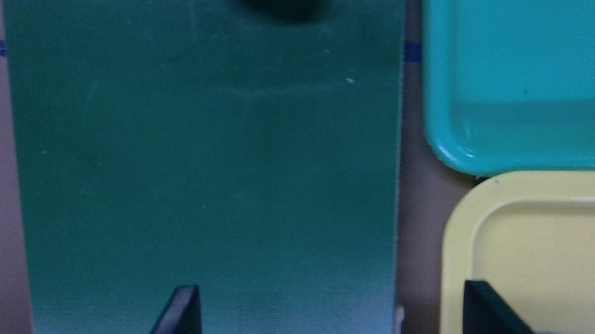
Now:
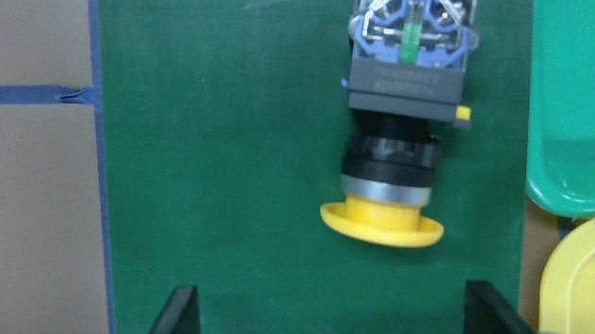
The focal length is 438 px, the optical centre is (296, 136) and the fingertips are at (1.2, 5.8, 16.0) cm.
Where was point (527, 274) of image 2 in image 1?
[431, 227]
